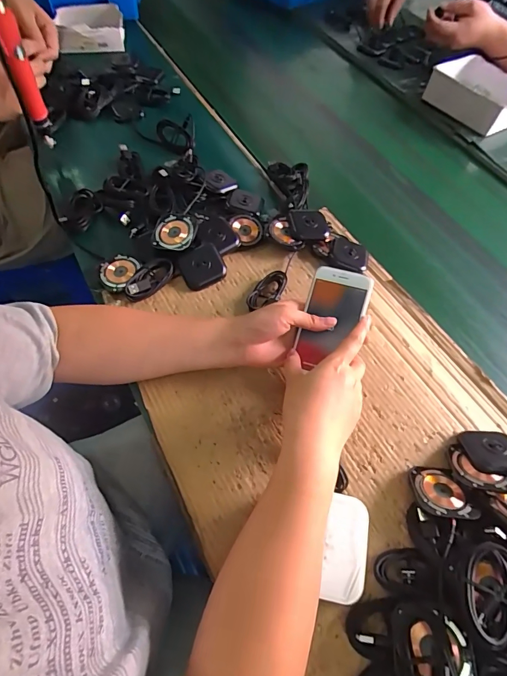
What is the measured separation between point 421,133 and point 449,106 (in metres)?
0.083

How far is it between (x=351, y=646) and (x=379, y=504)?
0.125 metres

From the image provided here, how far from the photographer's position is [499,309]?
1.866ft

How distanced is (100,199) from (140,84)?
0.350m

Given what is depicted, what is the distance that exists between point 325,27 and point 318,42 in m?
0.051

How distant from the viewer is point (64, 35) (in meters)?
0.838

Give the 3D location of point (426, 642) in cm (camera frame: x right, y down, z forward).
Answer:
(14.3, 25.2, 32.3)

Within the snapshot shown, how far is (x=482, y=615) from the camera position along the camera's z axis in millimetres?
304

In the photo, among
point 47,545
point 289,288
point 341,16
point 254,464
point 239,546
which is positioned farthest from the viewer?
point 341,16

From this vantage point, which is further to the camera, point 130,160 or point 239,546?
point 130,160

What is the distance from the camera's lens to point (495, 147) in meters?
0.796

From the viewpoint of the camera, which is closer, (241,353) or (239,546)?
(239,546)

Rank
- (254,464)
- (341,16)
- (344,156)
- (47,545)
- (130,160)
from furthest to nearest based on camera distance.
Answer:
(341,16) → (344,156) → (130,160) → (254,464) → (47,545)

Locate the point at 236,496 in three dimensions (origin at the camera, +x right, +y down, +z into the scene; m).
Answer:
(-0.017, 0.164, 0.403)

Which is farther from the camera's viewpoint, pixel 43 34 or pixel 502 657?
pixel 43 34

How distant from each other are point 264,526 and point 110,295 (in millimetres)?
355

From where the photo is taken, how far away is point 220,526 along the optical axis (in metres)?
0.387

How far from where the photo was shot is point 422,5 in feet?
3.772

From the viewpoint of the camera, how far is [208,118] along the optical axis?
0.755 m

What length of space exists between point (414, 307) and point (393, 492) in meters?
0.261

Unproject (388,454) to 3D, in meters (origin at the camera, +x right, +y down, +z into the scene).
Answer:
(0.149, 0.129, 0.431)

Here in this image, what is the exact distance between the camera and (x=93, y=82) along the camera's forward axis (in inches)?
30.28

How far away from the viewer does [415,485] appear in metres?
0.401
